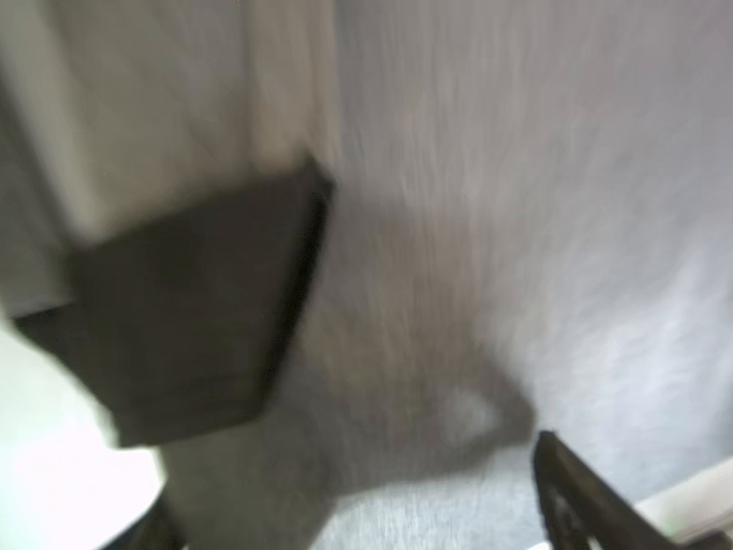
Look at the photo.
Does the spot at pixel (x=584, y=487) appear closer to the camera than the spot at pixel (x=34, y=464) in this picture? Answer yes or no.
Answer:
yes
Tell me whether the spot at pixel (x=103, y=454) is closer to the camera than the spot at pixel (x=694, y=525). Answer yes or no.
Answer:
yes
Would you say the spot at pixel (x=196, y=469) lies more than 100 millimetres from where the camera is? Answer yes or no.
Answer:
no
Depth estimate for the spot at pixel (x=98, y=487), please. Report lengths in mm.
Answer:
Maybe 122 millimetres.
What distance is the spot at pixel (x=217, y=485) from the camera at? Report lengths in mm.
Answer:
It's roughly 84 millimetres from the lens.
